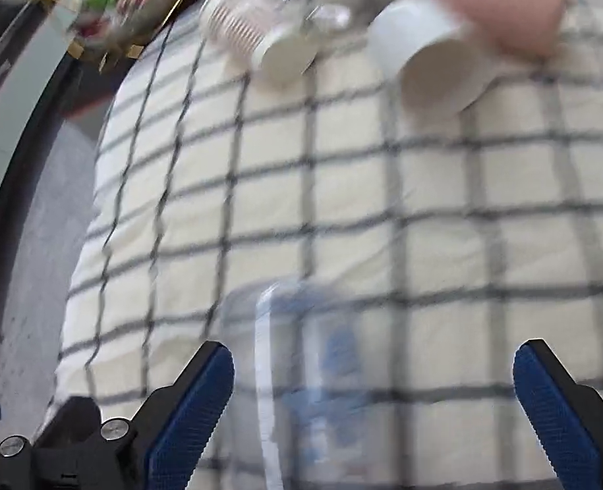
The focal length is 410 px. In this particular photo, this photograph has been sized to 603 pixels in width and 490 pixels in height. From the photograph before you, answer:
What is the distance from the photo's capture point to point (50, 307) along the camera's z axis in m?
1.11

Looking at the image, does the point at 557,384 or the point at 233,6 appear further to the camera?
the point at 233,6

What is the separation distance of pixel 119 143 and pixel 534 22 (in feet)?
1.24

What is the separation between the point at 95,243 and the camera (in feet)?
1.09

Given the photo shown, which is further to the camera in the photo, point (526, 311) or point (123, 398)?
point (123, 398)

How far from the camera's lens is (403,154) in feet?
0.82

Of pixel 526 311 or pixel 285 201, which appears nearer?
pixel 526 311

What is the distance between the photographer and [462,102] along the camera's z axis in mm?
238

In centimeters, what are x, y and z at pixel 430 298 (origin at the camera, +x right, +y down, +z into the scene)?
(6.8, 2.9, 20.8)

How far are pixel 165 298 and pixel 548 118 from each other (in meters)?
0.29

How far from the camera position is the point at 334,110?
0.28m

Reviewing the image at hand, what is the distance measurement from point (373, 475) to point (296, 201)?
17.2 cm

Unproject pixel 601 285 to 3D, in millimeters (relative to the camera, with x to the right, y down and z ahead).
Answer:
(157, 23, 172)

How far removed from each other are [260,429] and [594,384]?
0.18 m

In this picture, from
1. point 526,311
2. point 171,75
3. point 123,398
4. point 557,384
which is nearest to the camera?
point 557,384

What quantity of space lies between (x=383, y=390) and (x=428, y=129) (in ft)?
0.54

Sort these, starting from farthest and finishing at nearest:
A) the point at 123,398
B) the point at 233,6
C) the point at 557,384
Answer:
the point at 233,6, the point at 123,398, the point at 557,384

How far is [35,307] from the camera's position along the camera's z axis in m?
1.14

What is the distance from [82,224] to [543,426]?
4.417 feet

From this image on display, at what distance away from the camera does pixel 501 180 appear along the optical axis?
217 mm

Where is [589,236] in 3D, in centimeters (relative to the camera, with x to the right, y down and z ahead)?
(15.8, -0.4, 18.4)

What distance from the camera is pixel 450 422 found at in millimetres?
180

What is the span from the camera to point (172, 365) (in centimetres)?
25.4
